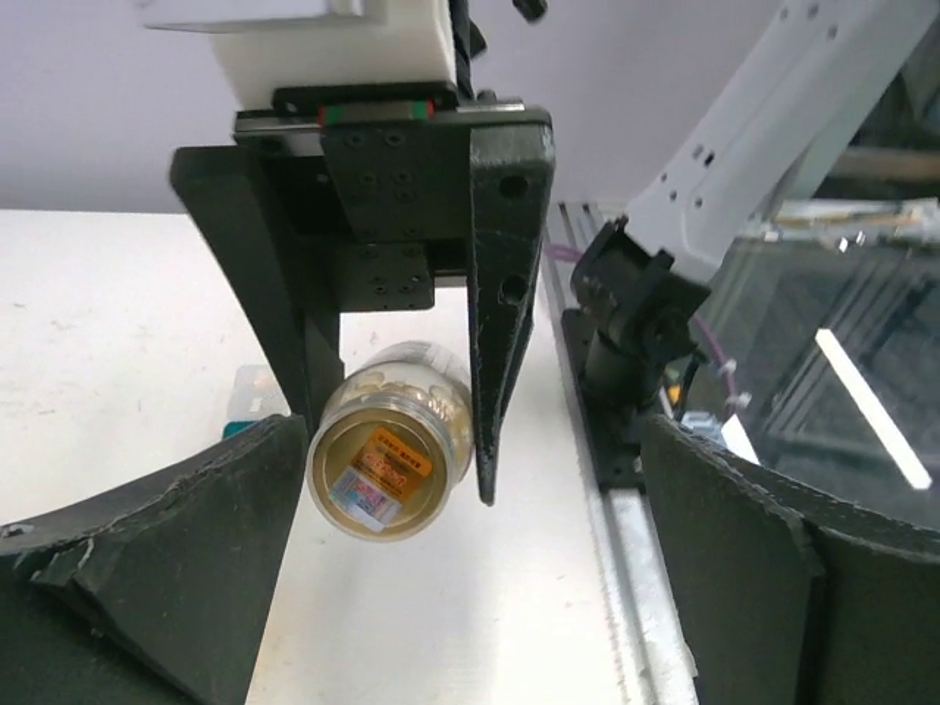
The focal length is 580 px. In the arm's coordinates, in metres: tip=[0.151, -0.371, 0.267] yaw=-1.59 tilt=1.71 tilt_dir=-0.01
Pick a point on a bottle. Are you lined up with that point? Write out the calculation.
Bottle: pixel (389, 454)
Spot straight below the gripper: (468, 458)
Gap right in the image ≈ -0.022 m
Gap up in the image ≈ -0.001 m
Image right, in the arm's axes = (cos(yaw), sin(yaw)) = (cos(-1.59), sin(-1.59)) = (-0.019, -1.000)
Image up, in the arm's axes = (-sin(yaw), cos(yaw)) = (1.000, -0.019)
Move = gap right * image right + gap up * image up = -0.022 * (-0.019, -1.000) + (-0.001) * (1.000, -0.019) = (-0.001, 0.022) m
Goal = tip + move = (0.151, -0.371) + (-0.001, 0.022) = (0.150, -0.349) m
Length of the move = sqrt((-0.001)^2 + 0.022^2) = 0.022 m
Lined up (within 0.02 m)? 0.022 >= 0.02, so no
